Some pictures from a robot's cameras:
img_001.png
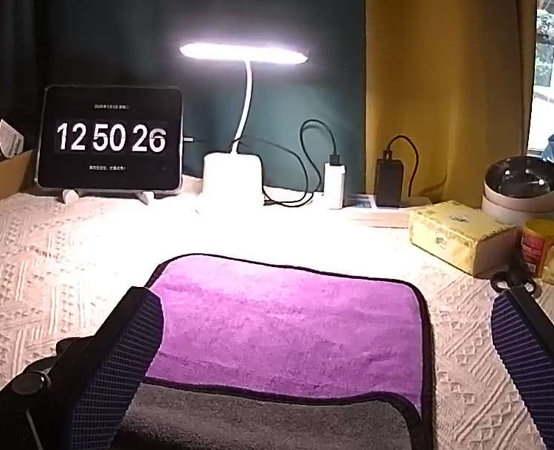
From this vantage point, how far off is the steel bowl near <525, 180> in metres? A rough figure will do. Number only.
0.59
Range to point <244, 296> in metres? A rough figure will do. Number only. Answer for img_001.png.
0.49
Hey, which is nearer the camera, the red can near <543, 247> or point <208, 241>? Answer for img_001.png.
red can near <543, 247>
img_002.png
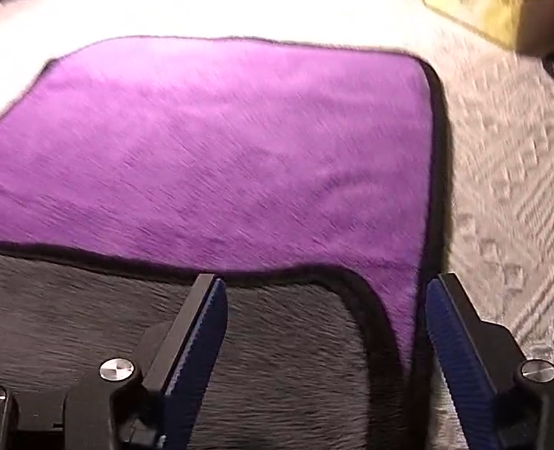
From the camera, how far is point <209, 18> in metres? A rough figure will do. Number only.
0.37
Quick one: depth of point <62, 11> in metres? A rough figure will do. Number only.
0.42
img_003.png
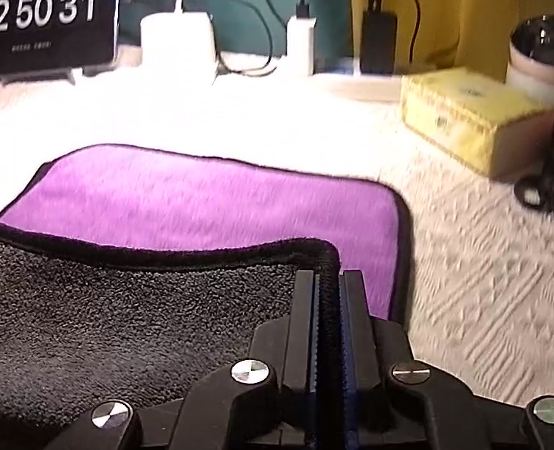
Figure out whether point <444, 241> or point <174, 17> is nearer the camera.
point <444, 241>
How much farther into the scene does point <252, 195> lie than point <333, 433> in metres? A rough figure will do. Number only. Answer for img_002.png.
0.10
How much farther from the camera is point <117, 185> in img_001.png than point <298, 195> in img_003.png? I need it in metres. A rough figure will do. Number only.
0.37
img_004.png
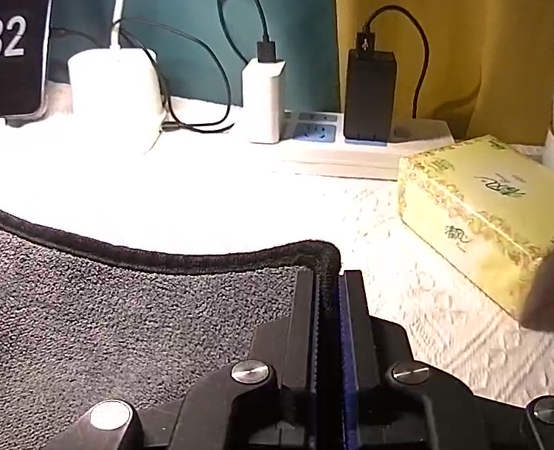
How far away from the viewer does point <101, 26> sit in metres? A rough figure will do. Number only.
0.44
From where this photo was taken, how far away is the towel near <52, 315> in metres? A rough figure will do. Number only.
0.17
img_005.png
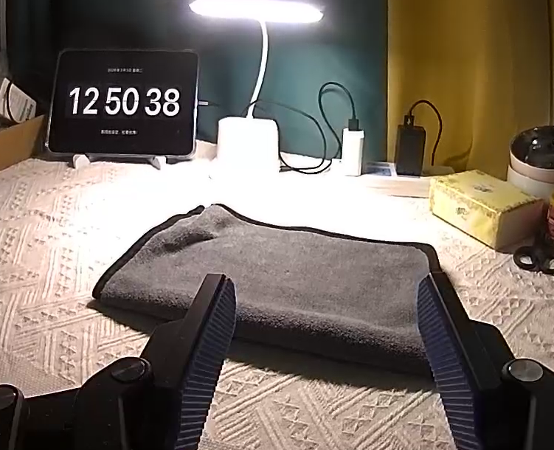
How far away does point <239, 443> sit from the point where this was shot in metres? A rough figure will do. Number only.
0.27
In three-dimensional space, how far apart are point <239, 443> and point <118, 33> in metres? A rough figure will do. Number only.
0.69
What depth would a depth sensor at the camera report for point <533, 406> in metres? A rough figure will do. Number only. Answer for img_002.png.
0.07
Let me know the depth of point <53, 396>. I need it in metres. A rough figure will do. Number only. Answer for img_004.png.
0.14
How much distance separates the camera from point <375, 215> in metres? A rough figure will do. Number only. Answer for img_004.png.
0.32
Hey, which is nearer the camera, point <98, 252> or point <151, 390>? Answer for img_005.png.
point <151, 390>
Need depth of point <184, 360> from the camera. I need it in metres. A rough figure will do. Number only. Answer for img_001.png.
0.38
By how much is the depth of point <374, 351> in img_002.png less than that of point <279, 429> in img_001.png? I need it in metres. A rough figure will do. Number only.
0.18
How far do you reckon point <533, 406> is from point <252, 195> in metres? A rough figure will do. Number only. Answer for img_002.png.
0.16
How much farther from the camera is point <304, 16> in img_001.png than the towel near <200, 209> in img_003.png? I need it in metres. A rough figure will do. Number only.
0.31
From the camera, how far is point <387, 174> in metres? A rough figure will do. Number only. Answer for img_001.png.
0.66
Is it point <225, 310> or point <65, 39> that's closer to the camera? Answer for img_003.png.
point <225, 310>
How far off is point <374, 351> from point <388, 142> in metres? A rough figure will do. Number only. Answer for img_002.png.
0.14
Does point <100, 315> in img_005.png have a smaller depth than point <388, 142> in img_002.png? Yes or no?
no
